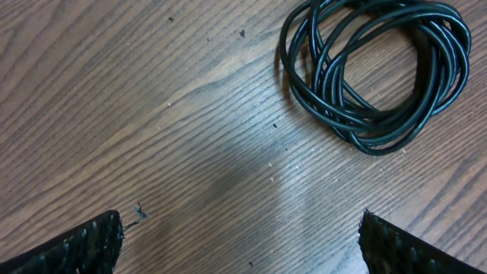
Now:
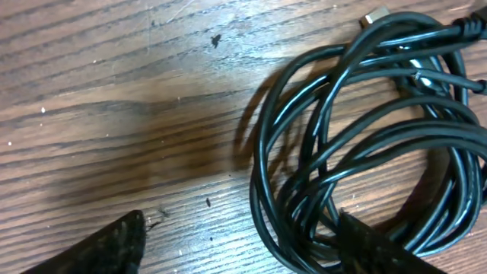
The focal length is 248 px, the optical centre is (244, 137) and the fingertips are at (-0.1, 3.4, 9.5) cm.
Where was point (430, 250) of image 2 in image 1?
[442, 105]
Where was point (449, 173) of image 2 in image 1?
[430, 43]
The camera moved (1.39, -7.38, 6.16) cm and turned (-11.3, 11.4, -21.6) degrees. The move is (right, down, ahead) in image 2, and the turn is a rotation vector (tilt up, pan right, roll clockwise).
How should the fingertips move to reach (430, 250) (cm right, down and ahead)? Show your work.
Same point in image 1: (442, 105)
Lens distortion: small
Corrected for the turn = (442, 105) rotated by (11.3, -11.4, 21.6) degrees = (381, 122)
Disparity in y = 122 − 250 = -128 px
Pixels from centre = 122 − 137 = -15 px
Depth = (focal length × move down − pixels from centre × move ahead) ÷ disparity = (248 × (-7.38) − (-15) × 6.16) ÷ (-128) = (-1830.24 − (-92.4)) ÷ (-128) = -1737.84 ÷ (-128) = 13.6 cm
Right of the camera = (x − centre x) × depth ÷ focal length = (430 − 244) × 13.6 ÷ 248 = 10.2 cm
Down from the camera = (y − centre y) × depth ÷ focal length = (250 − 137) × 13.6 ÷ 248 = 6.2 cm
Offset = (right, down, depth) − fingertips = (10.2, 6.2, 13.6) − (-0.1, 3.4, 9.5) = (10.3, 2.8, 4.1) cm
Is that point where the fingertips would close? no
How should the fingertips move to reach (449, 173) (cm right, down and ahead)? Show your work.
Same point in image 1: (430, 43)
Lens distortion: small
Corrected for the turn = (430, 43) rotated by (11.3, -11.4, 21.6) degrees = (399, 64)
Disparity in y = 64 − 173 = -109 px
Pixels from centre = 64 − 137 = -73 px
Depth = (focal length × move down − pixels from centre × move ahead) ÷ disparity = (248 × (-7.38) − (-73) × 6.16) ÷ (-109) = (-1830.24 − (-449.68)) ÷ (-109) = -1380.56 ÷ (-109) = 12.7 cm
Right of the camera = (x − centre x) × depth ÷ focal length = (449 − 244) × 12.7 ÷ 248 = 10.5 cm
Down from the camera = (y − centre y) × depth ÷ focal length = (173 − 137) × 12.7 ÷ 248 = 1.8 cm
Offset = (right, down, depth) − fingertips = (10.5, 1.8, 12.7) − (-0.1, 3.4, 9.5) = (10.6, -1.6, 3.2) cm
Is that point where the fingertips would close? no
